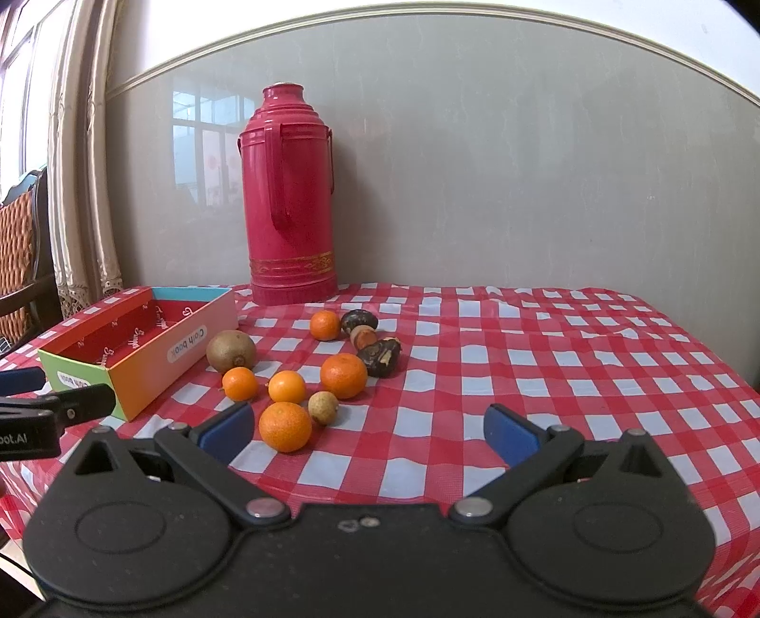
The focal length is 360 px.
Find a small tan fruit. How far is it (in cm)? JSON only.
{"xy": [323, 408], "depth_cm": 27.9}
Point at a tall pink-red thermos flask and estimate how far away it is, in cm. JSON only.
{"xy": [289, 195], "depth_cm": 49.5}
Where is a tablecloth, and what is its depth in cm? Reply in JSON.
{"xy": [569, 380], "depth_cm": 32.6}
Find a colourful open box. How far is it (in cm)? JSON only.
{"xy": [138, 351], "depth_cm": 28.9}
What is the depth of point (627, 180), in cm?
51.2
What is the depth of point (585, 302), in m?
0.54
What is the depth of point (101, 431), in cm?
7.2
